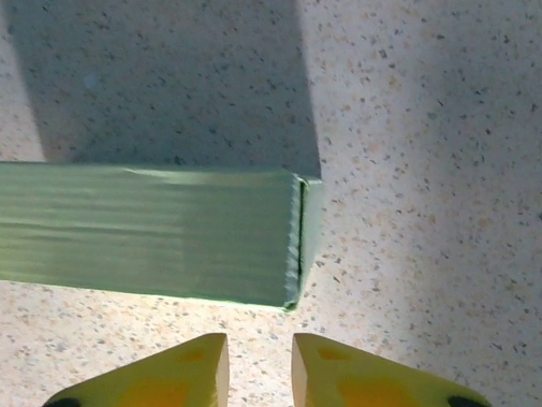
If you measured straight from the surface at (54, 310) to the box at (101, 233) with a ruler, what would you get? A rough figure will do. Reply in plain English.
About 158 mm.
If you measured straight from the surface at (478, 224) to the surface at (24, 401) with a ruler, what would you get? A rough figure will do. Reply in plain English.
About 289 mm.
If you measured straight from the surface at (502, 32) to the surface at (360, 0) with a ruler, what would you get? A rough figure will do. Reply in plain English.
About 71 mm.
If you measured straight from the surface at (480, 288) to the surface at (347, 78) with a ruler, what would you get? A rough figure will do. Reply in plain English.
About 126 mm.
